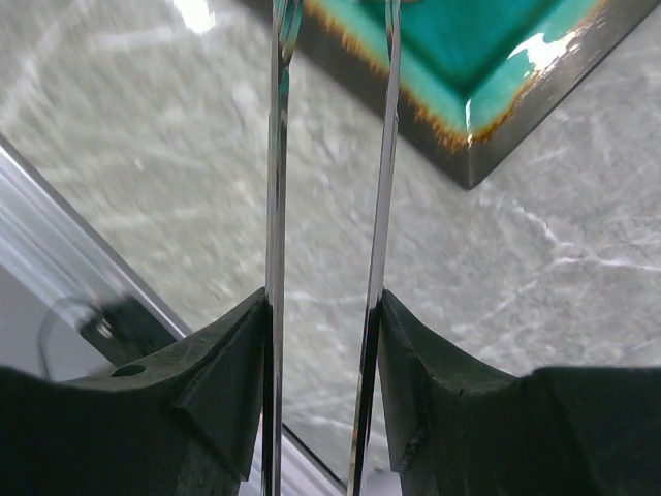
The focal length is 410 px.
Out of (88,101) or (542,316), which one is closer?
(88,101)

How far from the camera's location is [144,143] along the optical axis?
29.8 centimetres

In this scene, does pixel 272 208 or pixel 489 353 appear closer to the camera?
pixel 272 208

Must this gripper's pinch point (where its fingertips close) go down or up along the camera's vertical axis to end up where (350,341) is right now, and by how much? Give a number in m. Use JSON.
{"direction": "down", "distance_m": 0.072}

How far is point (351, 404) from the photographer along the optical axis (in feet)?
1.40

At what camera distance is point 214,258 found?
1.130 ft

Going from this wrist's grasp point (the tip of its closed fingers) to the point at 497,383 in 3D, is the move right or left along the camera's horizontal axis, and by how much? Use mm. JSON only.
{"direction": "right", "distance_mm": 31}

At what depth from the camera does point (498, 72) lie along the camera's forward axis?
255mm

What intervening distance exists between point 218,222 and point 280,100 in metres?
0.11

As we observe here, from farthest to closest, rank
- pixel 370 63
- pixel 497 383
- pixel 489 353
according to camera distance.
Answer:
pixel 489 353
pixel 370 63
pixel 497 383

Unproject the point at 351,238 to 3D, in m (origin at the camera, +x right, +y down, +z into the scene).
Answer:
(0.011, -0.006, 0.330)

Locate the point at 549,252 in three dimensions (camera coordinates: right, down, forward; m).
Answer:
(0.173, 0.006, 0.331)

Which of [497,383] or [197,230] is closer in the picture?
[497,383]

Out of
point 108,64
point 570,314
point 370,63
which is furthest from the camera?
point 570,314

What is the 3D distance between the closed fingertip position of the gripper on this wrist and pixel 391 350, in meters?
0.05

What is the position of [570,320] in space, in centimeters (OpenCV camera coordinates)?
(21.0, 6.8, 36.4)

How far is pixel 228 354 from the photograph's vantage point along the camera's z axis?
90mm

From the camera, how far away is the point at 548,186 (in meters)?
0.30

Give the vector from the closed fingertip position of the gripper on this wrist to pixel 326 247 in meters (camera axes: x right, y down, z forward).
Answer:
(-0.004, -0.017, 0.186)

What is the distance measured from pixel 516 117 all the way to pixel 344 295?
0.19 m

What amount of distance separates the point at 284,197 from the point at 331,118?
0.230 feet

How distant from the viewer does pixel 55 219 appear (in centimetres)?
33.1

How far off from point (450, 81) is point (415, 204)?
9.2 centimetres

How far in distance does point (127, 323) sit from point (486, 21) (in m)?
0.38

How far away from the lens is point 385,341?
11.5 cm

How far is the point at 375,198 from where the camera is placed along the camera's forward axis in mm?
313

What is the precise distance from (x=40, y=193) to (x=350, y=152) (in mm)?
248
